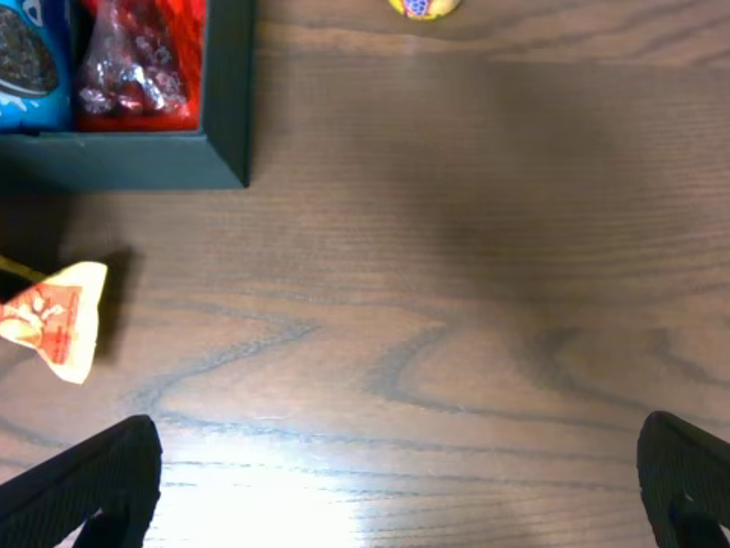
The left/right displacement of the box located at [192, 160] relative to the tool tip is 4.2 inches left.
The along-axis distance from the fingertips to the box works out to 7.4 inches.
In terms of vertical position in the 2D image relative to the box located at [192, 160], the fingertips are further down.
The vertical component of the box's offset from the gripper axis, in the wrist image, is 0.7 inches up.
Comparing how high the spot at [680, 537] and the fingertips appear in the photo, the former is lower.
